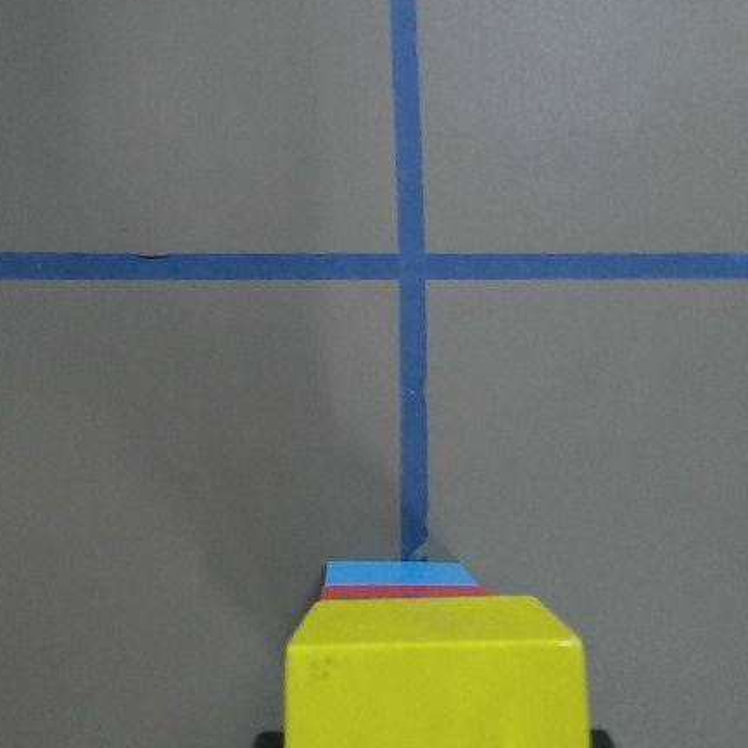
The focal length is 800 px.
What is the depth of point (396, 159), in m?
0.300
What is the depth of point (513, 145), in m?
0.302
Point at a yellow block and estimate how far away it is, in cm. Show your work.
Position in the image: (384, 671)
Edge pixels: (287, 671), (584, 671)
Span in pixels = 584 - 287 = 297 px
Actual span ≈ 5.4 cm
Depth = focal length · actual span / span in pixels = 800 · 5.4 / 297 = 14.5 cm
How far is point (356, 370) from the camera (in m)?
0.293
